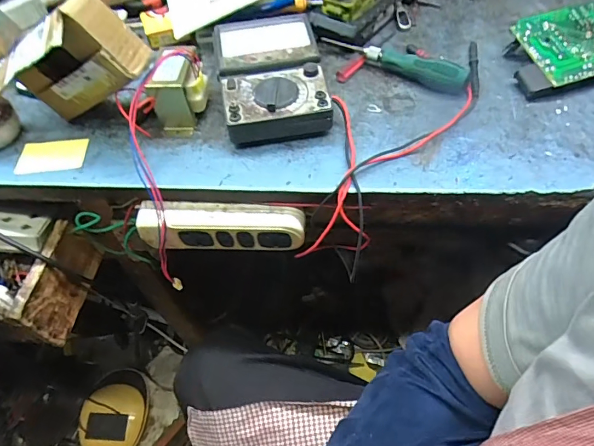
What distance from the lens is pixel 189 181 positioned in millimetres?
424

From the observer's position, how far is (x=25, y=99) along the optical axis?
1.668 feet

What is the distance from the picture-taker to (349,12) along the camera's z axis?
521 millimetres

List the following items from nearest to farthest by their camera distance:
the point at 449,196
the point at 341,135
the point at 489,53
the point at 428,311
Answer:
the point at 449,196 < the point at 341,135 < the point at 489,53 < the point at 428,311

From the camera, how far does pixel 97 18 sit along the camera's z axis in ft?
1.299

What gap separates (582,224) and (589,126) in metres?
0.247

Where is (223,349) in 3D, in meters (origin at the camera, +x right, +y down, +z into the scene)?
(-0.096, 0.165, 0.553)

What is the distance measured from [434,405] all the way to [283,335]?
0.787m

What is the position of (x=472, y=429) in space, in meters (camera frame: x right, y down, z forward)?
(0.134, 0.158, 0.326)

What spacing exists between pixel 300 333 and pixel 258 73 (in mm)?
785

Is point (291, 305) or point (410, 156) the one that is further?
point (291, 305)

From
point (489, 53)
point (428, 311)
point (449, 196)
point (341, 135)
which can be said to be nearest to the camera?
point (449, 196)

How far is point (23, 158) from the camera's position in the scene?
1.490 feet

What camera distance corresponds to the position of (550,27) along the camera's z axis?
0.489 meters

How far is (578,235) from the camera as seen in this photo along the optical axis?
251 millimetres

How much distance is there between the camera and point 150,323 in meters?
0.978

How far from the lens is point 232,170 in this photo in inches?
16.86

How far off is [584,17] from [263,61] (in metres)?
0.378

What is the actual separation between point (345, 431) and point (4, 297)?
0.399 metres

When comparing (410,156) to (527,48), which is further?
(527,48)

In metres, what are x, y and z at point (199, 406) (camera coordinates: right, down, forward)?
(-0.123, 0.231, 0.536)

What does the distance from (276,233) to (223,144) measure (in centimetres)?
11.1

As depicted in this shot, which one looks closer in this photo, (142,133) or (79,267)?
(142,133)
